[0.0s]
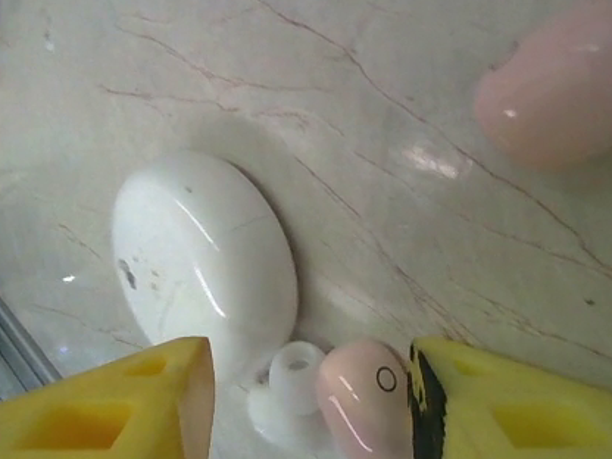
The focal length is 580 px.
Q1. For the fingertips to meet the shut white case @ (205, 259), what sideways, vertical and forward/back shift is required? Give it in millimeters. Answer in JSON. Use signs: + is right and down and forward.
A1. {"right_mm": -19, "down_mm": -9, "forward_mm": 17}

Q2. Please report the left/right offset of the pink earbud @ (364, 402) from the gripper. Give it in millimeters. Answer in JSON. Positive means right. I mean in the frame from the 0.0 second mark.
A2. {"right_mm": 9}

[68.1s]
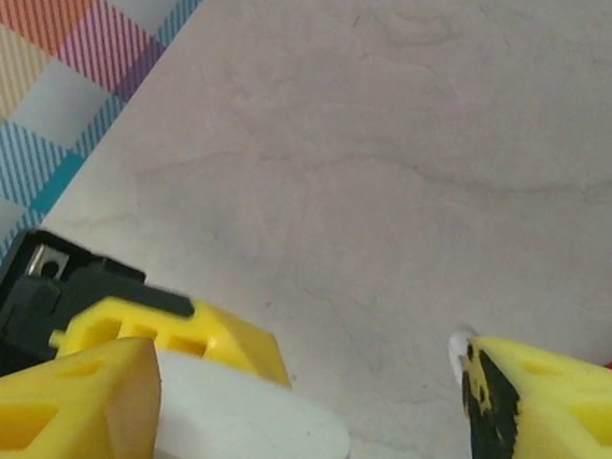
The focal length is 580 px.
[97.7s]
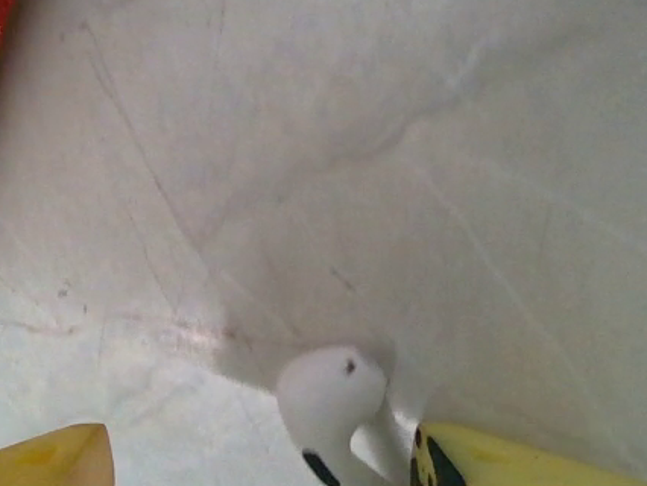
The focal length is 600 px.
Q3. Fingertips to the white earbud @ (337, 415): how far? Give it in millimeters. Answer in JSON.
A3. {"estimate_mm": 15}

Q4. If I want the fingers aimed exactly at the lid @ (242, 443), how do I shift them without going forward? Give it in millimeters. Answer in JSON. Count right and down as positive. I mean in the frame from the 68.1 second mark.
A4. {"right_mm": -11, "down_mm": 8}

